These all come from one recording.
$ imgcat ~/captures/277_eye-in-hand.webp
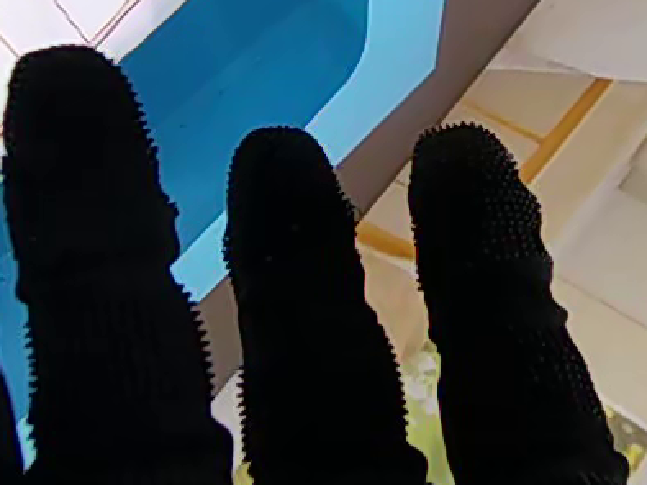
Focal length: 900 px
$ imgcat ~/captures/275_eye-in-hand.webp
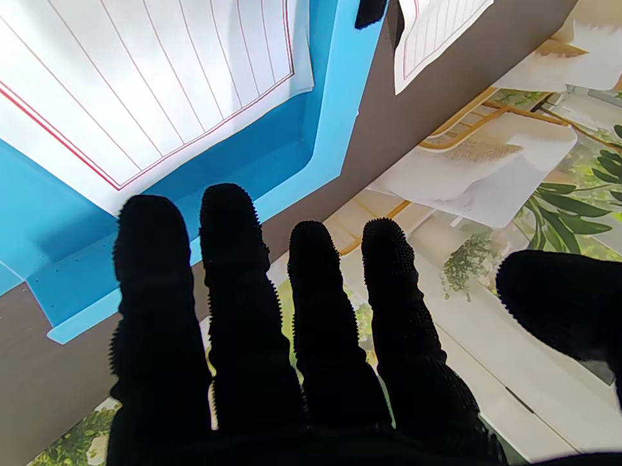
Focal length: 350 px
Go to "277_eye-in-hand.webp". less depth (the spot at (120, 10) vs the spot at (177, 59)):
the spot at (120, 10)
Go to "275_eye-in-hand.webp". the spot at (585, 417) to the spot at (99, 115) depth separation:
22 cm
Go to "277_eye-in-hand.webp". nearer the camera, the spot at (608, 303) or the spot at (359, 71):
the spot at (359, 71)
